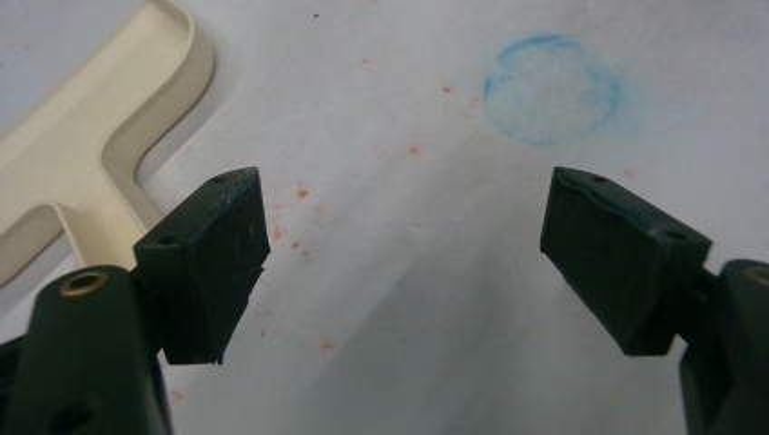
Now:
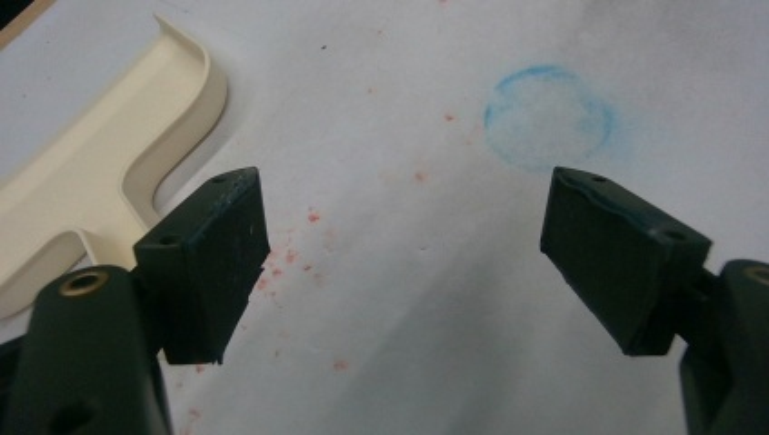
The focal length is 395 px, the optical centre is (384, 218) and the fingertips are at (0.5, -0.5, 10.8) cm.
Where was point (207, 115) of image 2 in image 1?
[192, 86]
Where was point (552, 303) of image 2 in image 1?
[551, 283]
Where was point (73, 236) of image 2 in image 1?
[49, 210]
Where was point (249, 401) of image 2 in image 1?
[233, 382]
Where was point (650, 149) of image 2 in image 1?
[658, 123]
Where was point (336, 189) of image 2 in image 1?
[327, 163]
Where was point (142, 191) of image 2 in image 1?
[123, 165]
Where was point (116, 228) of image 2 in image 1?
[95, 203]
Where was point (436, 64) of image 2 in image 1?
[434, 33]
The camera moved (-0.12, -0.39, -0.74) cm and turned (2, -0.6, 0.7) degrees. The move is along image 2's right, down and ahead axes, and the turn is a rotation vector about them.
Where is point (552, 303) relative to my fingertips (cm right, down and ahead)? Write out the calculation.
Match in image 1: (551, 283)
Lens distortion: small
With the camera's turn undone = (551, 283) rotated by (-2, 0.6, -0.7) degrees = (558, 295)
Parallax in y = 295 - 303 = -8 px, too small to triangulate
Depth ≈ 12.3 cm
Right of the camera = (x - centre x) × depth / focal length = (552 - 384) × 12.3 / 395 = 5.2 cm
Down from the camera = (y - centre y) × depth / focal length = (303 - 218) × 12.3 / 395 = 2.6 cm
From the fingertips = (right, down, depth) - fingertips = (5.2, 2.6, 12.3) - (0.5, -0.5, 10.8) = (4.7, 3.1, 1.5) cm
Between the fingers? no
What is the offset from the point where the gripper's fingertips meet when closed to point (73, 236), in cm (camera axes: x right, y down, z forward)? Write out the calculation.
Match in image 1: (49, 210)
Lens distortion: small
With the camera's turn undone = (49, 210) rotated by (-2, 0.6, -0.7) degrees = (56, 228)
Parallax in x = 56 - 73 = -17 px
Pixels from centre = 56 - 384 = -328 px
Depth = (focal length × move right - pixels from centre × move ahead) / parallax = (395 × (-0.12) - (-328) × (-0.74)) / (-17) = (-47.4 - 242.72) / (-17) = -290.12 / (-17) = 17.1 cm
Right of the camera = (x - centre x) × depth / focal length = (73 - 384) × 17.1 / 395 = -13.5 cm
Down from the camera = (y - centre y) × depth / focal length = (236 - 218) × 17.1 / 395 = 0.8 cm
From the fingertips = (right, down, depth) - fingertips = (-13.5, 0.8, 17.1) - (0.5, -0.5, 10.8) = (-14.0, 1.3, 6.3) cm
Between the fingers? no
